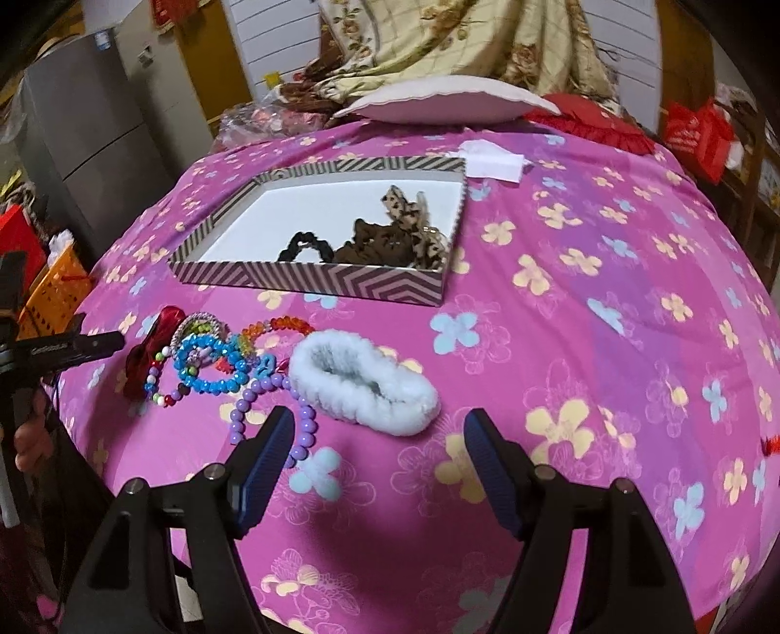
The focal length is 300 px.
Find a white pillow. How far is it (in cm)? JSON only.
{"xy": [438, 98], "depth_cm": 41.4}
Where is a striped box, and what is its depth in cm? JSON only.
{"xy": [312, 280], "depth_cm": 24.1}
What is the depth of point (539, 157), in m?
0.39
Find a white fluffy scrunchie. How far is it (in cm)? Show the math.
Position in the image: (363, 385)
Opposite edges: (343, 420), (383, 353)
Apparent size = √((383 − 343)² + (420 − 353)²) = 78 px
Physical size ≈ 4.1 cm
Depth = focal length × physical size ÷ apparent size = 300 × 4.1 ÷ 78 = 15.8 cm
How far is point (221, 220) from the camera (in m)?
0.37
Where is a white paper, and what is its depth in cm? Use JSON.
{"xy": [493, 163], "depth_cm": 33.5}
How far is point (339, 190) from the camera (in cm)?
37.9
